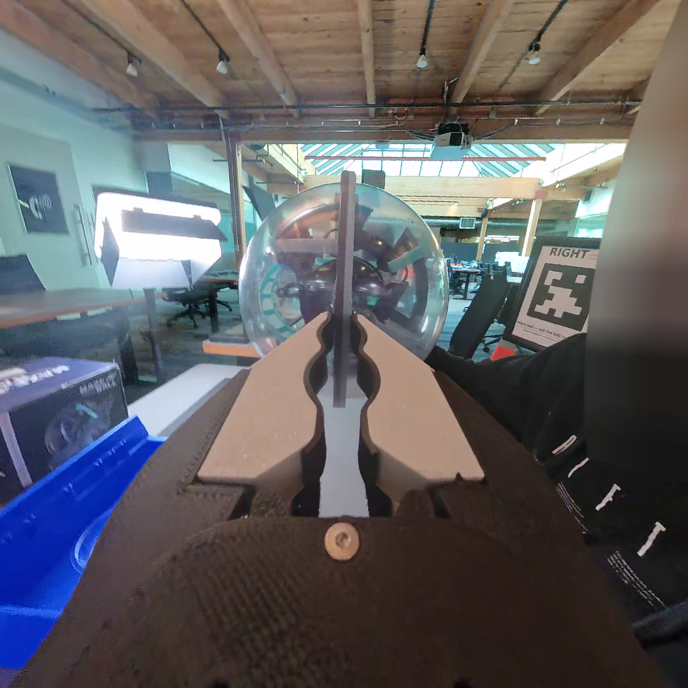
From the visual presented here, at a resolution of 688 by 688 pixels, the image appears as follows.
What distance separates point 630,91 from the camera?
13.033 feet

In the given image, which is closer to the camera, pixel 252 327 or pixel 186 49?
pixel 252 327

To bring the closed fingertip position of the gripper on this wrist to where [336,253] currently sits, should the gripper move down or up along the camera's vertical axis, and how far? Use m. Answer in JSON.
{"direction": "up", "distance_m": 0.034}

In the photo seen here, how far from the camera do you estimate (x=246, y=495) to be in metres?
0.061

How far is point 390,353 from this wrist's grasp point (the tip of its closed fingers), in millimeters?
54

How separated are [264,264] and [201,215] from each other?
21.80 inches

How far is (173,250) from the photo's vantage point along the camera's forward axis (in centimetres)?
74.7

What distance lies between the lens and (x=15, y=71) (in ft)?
11.478

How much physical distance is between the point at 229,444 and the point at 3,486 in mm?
602

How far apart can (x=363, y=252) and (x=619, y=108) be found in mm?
6593

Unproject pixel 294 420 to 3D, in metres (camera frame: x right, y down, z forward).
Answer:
(-0.013, 0.021, 0.078)

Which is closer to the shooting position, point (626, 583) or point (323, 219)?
point (323, 219)

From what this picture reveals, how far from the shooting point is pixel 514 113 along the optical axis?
441.5 cm

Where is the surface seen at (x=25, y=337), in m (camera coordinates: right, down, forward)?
(-1.577, -0.035, 1.428)

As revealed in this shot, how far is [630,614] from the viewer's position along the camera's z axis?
252mm

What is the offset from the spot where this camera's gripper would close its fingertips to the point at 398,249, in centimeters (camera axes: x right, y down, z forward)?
(3.1, -3.9, 0.9)

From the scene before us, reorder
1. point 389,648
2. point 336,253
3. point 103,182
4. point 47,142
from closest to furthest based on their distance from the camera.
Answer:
point 389,648
point 336,253
point 47,142
point 103,182

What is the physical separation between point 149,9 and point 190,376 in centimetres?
453.4

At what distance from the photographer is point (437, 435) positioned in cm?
7.4

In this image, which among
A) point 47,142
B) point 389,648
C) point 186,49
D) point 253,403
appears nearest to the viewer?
point 389,648

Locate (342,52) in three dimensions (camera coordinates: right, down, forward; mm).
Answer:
(-20, -3617, 3577)

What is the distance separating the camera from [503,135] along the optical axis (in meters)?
4.558

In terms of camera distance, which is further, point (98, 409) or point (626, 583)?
point (98, 409)

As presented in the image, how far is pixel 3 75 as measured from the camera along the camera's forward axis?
134.42 inches

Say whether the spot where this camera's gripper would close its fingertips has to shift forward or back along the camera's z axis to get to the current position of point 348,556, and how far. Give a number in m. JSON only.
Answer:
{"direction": "back", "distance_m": 0.100}

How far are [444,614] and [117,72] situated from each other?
6.603 m

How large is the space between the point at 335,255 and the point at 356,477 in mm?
457
